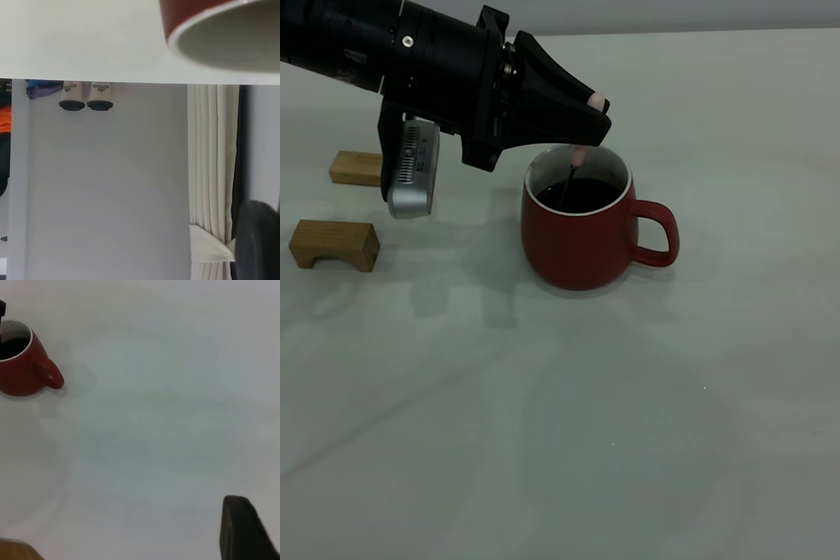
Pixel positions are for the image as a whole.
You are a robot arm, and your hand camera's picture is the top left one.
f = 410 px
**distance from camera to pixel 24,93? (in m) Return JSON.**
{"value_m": 1.64}

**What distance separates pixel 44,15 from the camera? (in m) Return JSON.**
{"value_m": 0.38}

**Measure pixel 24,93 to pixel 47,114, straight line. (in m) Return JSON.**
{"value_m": 0.12}

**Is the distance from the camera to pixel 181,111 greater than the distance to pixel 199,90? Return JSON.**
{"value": true}

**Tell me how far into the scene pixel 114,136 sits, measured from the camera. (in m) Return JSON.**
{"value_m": 1.67}

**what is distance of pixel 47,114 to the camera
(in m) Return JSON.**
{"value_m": 1.64}

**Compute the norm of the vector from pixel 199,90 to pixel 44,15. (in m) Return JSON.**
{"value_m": 1.11}

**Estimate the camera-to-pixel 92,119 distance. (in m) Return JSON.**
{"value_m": 1.66}

